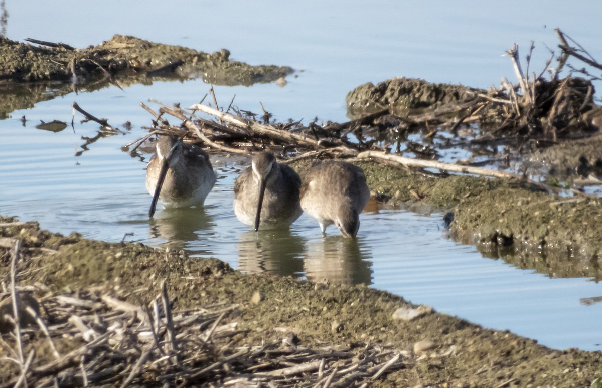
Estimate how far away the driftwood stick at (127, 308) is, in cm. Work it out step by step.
Edges: (101, 297), (147, 316)
True size ≈ 22.6 cm
Size in the image = √((147 − 101)² + (316 − 297)²) = 50 px
Focal length ≈ 1670 px
Depth = focal length × true size / size in the image = 1670 × 22.6 / 50 = 754.8 cm
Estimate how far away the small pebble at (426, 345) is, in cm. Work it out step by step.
Edges: (413, 351), (436, 344)
True size ≈ 12.1 cm
Size in the image = √((436 − 413)² + (351 − 344)²) = 24 px
Depth = focal length × true size / size in the image = 1670 × 12.1 / 24 = 842.0 cm
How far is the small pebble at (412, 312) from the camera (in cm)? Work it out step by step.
Edges: (392, 315), (432, 311)
True size ≈ 23.1 cm
Size in the image = √((432 − 392)² + (315 − 311)²) = 40 px
Depth = focal length × true size / size in the image = 1670 × 23.1 / 40 = 964.4 cm
